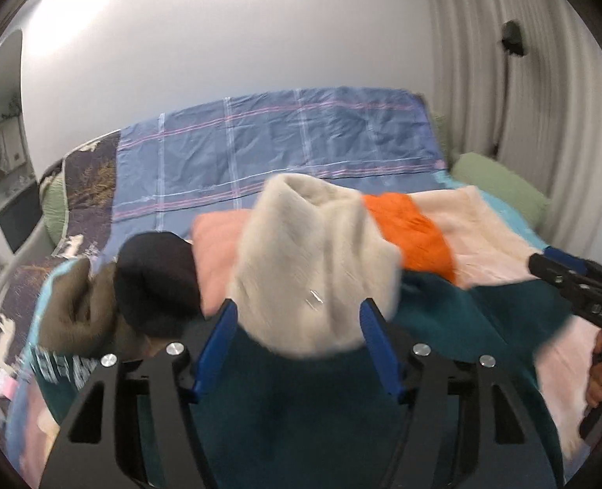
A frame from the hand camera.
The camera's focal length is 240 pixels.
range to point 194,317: 36.0 cm
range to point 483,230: 63.8 cm
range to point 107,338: 28.6 cm
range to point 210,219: 49.6 cm
